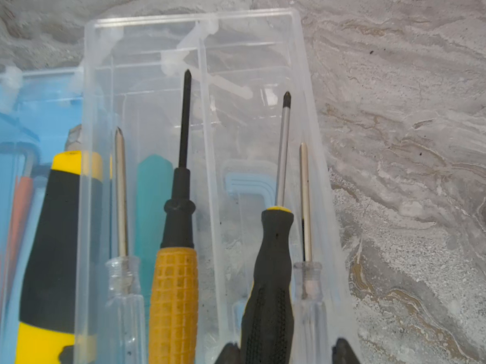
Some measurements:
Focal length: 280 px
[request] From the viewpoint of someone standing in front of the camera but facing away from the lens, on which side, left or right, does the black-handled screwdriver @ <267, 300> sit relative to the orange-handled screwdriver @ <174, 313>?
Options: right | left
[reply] right
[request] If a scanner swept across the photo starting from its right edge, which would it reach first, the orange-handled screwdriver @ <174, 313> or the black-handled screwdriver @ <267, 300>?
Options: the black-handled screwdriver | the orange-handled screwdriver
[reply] the black-handled screwdriver
